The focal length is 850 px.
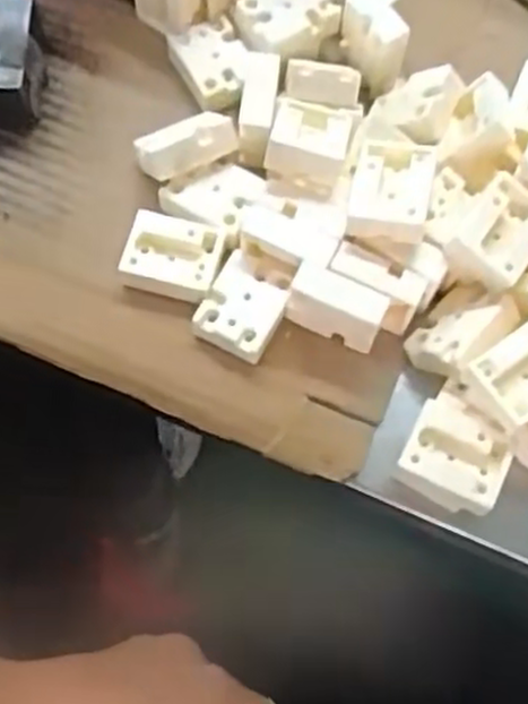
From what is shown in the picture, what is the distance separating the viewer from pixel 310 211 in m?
0.322

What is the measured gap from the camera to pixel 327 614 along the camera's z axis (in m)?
1.001

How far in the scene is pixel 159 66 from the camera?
381 millimetres

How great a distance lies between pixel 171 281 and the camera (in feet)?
1.079

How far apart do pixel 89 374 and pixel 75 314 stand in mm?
25

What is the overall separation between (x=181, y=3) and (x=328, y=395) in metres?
0.178

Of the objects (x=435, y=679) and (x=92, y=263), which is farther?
(x=435, y=679)

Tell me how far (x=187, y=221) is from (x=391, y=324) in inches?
3.53

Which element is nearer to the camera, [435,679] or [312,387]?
[312,387]

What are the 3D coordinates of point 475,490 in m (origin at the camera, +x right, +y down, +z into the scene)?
(0.073, 0.049, 0.290)

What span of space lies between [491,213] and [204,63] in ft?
0.454

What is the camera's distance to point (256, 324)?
12.53 inches

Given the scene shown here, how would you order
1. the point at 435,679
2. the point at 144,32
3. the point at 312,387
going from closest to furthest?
1. the point at 312,387
2. the point at 144,32
3. the point at 435,679

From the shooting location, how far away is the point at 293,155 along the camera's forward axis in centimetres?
31.5

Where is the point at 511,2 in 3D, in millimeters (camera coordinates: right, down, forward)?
(113, -158, 400)

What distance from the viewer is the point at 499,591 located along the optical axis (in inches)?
37.54

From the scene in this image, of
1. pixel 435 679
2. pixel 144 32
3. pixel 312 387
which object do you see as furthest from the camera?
pixel 435 679

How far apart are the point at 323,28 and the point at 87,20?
107 mm

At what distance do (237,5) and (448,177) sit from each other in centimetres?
11.8

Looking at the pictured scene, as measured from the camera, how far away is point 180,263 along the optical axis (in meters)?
0.334

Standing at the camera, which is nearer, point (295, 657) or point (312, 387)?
point (312, 387)

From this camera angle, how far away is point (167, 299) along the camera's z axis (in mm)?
336

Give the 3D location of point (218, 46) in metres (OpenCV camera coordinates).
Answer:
(-0.019, -0.127, 0.368)
